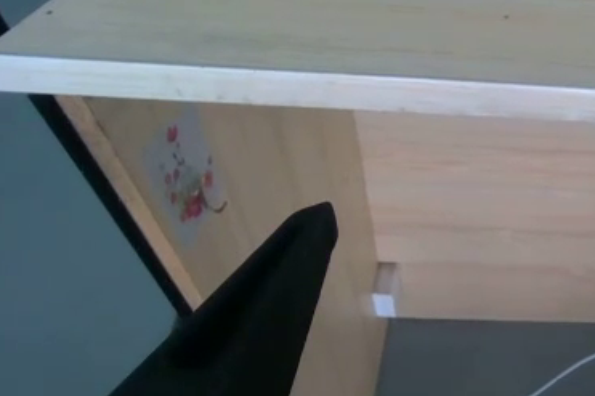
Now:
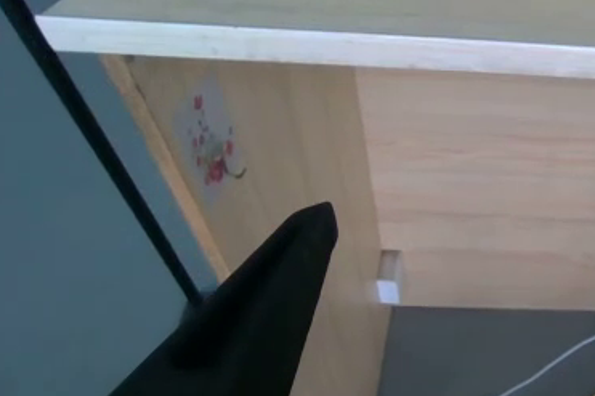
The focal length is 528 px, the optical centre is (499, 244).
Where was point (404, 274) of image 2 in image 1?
[401, 287]
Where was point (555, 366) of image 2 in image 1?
[555, 381]
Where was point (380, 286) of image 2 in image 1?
[376, 299]
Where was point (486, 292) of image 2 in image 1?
[485, 304]
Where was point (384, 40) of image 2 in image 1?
[371, 82]
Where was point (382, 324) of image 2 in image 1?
[378, 337]
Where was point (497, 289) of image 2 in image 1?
[497, 301]
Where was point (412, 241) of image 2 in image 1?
[409, 253]
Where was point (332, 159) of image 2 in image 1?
[325, 177]
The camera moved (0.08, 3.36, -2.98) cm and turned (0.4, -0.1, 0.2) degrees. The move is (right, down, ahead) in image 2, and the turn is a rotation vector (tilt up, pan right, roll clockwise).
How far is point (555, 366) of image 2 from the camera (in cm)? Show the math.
In image 1: (555, 381)
Lens distortion: small
Corrected for the turn = (555, 381) rotated by (-0.4, 0.1, -0.2) degrees = (557, 385)
Disparity in y = 385 - 366 = 19 px
Pixels from centre = 385 - 244 = 141 px
Depth = (focal length * move down - pixels from centre * move ahead) / disparity = (528 * 3.36 - 141 * (-2.98)) / 19 = (1774.08 - (-420.18)) / 19 = 2194.26 / 19 = 115.5 cm
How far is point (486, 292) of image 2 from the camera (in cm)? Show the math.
In image 1: (485, 304)
Lens distortion: small
Corrected for the turn = (485, 304) rotated by (-0.4, 0.1, -0.2) degrees = (486, 308)
Disparity in y = 308 - 292 = 16 px
Pixels from centre = 308 - 244 = 64 px
Depth = (focal length * move down - pixels from centre * move ahead) / disparity = (528 * 3.36 - 64 * (-2.98)) / 16 = (1774.08 - (-190.72)) / 16 = 1964.8 / 16 = 122.8 cm
